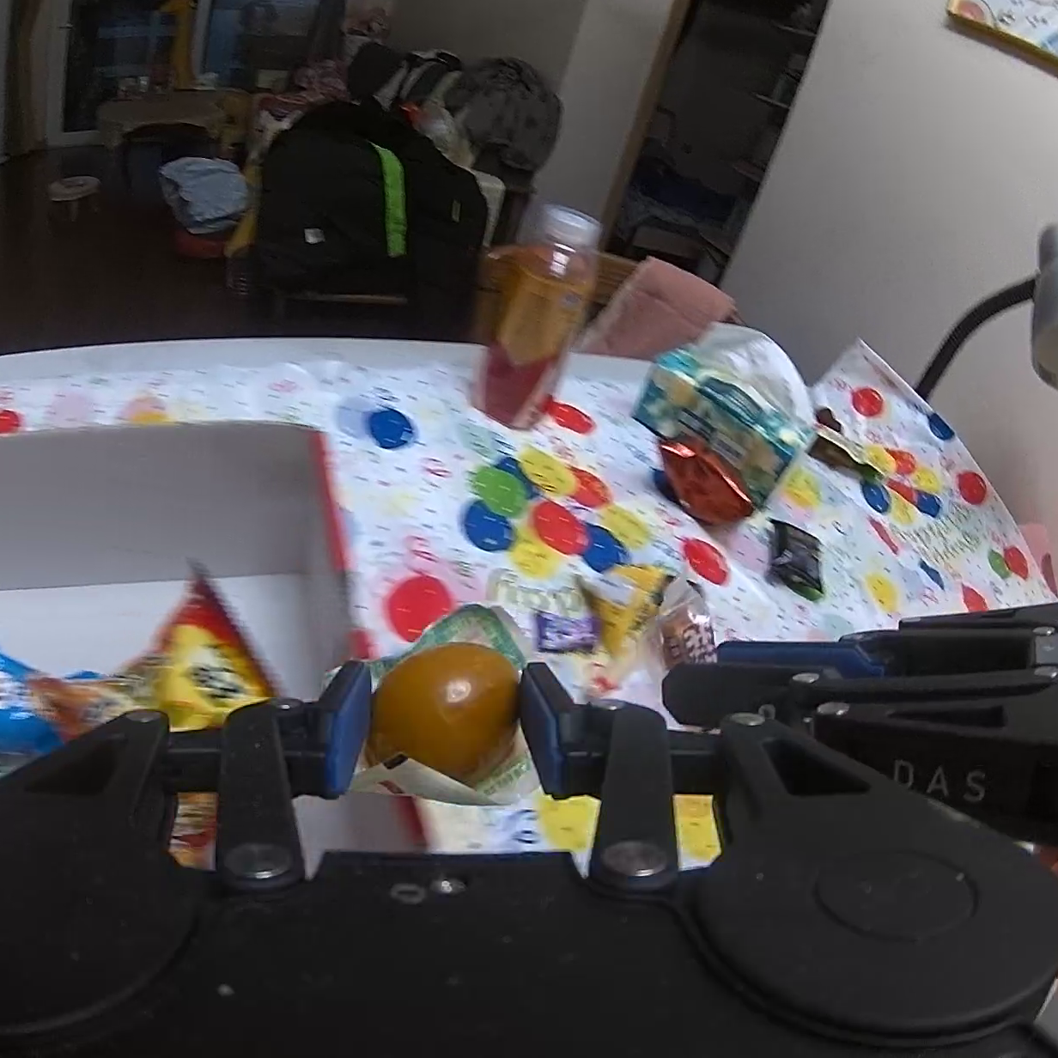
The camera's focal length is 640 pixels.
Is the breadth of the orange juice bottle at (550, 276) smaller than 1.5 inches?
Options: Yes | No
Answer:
No
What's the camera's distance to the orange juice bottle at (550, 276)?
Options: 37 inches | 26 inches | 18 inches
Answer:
18 inches
